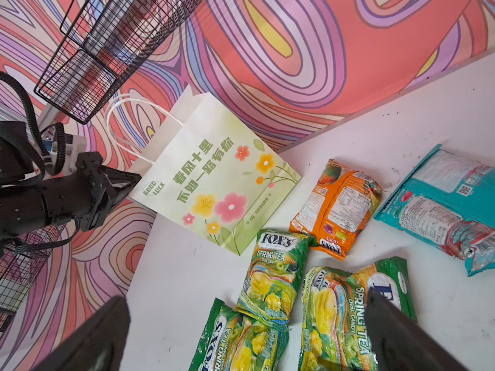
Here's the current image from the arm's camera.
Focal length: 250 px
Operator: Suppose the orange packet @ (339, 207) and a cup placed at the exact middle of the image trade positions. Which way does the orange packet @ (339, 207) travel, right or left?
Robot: left
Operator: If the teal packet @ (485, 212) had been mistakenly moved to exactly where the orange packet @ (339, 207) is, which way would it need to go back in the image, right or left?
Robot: right
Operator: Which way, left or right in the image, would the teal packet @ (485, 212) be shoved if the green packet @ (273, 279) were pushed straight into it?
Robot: right
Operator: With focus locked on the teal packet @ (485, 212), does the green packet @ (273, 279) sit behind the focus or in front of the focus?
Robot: behind the focus
